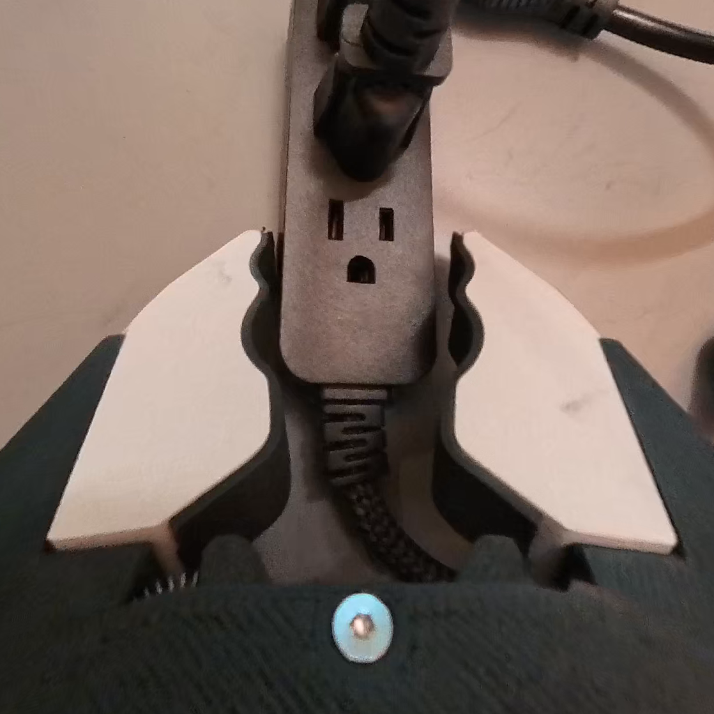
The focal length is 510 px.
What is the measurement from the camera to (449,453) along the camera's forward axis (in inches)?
2.96

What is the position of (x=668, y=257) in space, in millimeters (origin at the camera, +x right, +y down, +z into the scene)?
(98, -33, 157)

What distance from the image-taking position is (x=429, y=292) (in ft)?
0.410

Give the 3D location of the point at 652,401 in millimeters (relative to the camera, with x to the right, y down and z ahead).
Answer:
(46, 6, 82)

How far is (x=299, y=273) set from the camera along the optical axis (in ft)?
0.394

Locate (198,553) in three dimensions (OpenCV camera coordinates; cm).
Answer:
(-2.0, 2.4, 7.2)

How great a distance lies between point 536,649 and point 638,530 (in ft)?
0.074

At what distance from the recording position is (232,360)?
0.088 metres

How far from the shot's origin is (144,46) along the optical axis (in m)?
0.148

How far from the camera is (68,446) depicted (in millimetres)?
76

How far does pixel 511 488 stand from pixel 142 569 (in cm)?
4.6

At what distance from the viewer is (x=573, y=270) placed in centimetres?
15.4

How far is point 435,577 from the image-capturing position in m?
0.135

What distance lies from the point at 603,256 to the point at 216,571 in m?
0.142

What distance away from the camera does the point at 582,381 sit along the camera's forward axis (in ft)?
0.278
